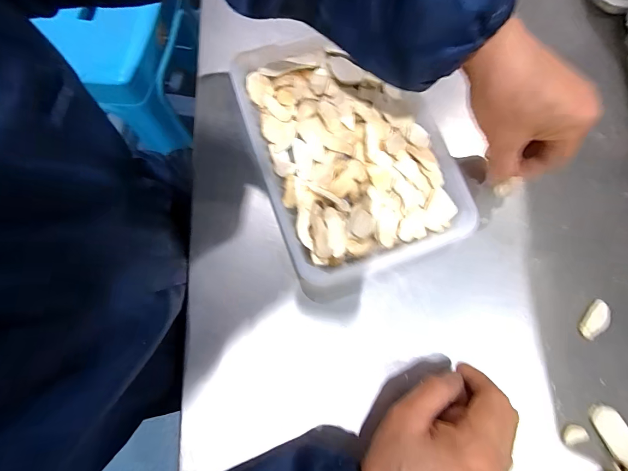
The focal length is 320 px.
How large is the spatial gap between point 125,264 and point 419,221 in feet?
0.76

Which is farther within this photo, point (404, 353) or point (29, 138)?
point (404, 353)

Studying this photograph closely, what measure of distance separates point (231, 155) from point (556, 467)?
1.260 feet

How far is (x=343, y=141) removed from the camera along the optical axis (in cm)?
29.6

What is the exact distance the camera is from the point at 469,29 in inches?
6.96

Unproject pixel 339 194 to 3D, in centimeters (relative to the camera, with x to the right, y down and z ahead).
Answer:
(2.4, -3.8, 29.2)

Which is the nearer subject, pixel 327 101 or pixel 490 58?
pixel 490 58

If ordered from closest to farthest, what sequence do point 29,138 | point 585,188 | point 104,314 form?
point 29,138 → point 104,314 → point 585,188

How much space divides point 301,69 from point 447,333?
284mm

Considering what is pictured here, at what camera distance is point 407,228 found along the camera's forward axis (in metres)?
0.28

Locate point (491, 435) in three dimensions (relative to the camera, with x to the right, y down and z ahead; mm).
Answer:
(109, 122, 196)

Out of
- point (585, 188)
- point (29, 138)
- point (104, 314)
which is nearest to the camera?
point (29, 138)

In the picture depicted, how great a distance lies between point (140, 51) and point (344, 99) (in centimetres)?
57.4

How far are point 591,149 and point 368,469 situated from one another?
36.0 centimetres

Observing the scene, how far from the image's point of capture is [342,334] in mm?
286

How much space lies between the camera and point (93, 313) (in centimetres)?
17.8

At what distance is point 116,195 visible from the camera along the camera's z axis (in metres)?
0.21

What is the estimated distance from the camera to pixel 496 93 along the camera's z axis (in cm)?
20.7

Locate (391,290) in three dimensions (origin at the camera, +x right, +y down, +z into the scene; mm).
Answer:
(69, 49, 282)

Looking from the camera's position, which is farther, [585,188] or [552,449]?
[585,188]

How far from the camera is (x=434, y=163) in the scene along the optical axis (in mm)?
293

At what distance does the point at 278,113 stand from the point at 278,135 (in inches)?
0.88

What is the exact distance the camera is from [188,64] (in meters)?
1.10
